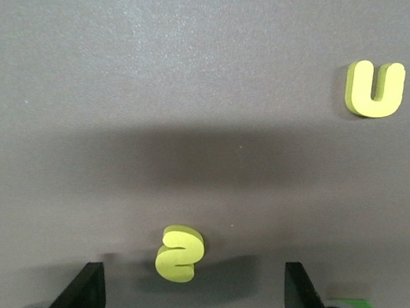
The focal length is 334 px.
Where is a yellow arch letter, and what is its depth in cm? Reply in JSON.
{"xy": [380, 91], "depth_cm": 14.8}
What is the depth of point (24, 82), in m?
0.142
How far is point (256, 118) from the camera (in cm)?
15.0
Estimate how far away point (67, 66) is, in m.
0.142
